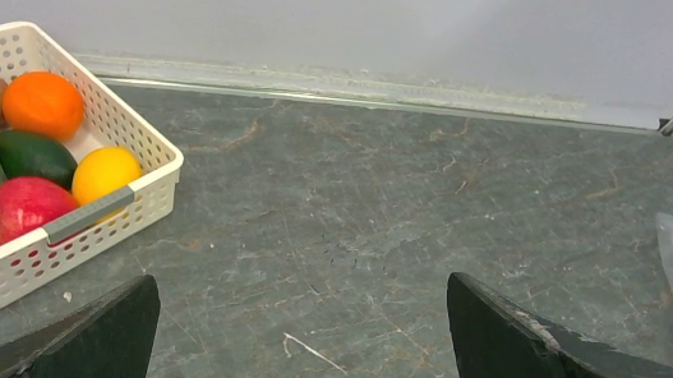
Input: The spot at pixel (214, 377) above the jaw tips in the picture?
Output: no
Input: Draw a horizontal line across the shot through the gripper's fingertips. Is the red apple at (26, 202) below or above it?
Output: above
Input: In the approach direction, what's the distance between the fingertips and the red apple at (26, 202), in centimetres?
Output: 20.0
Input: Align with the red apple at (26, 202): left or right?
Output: left
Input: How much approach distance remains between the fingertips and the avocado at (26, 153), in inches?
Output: 10.9
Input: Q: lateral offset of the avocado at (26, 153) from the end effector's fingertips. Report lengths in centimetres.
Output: 26.8 left
